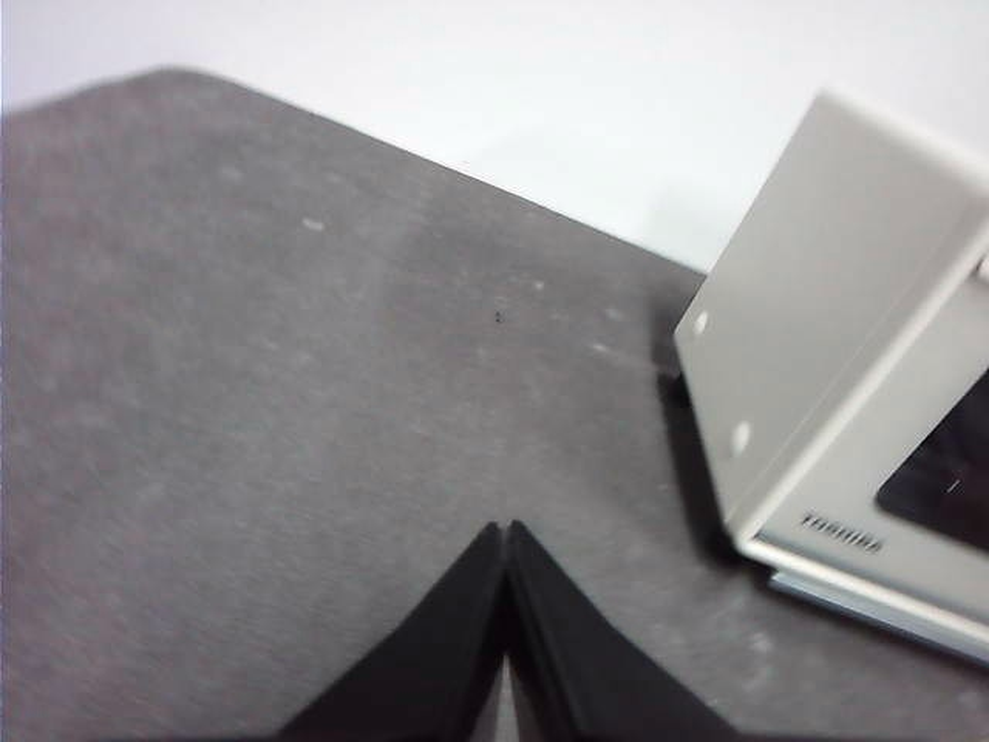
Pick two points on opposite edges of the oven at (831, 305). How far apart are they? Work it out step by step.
Physical size ≈ 27.0 cm
Edge pixels: (831, 98), (831, 606)
Size in the image = 606 - 98 = 508 px
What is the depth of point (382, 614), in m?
0.252
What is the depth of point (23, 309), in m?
0.306
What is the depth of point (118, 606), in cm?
21.8
